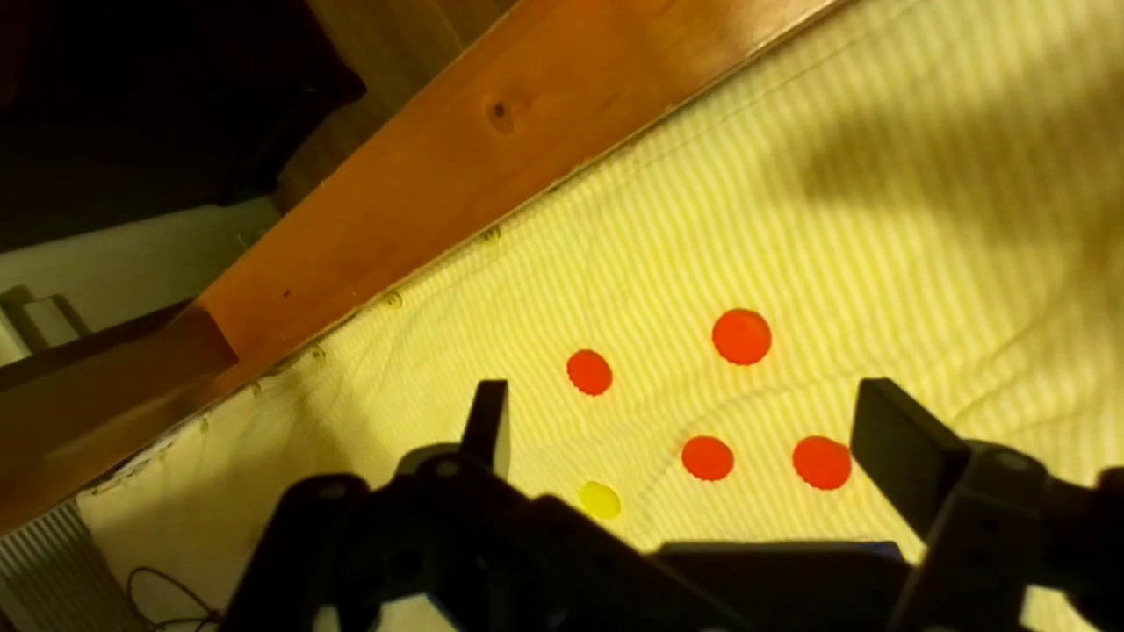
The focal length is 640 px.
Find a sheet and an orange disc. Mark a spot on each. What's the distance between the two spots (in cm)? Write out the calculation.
Sheet: at (650, 282), depth ≈ 37.3 cm
Orange disc: at (743, 335), depth ≈ 35.7 cm
Offset in the image plane ≈ 5.8 cm
Depth offset = 37.3 - 35.7 = 1.6 cm
Distance = √(offset in the image plane² + depth offset²) = √(5.8² + 1.6²) = 6.0 cm
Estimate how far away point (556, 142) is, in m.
0.272
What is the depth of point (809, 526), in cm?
39.3
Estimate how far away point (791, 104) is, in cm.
30.2
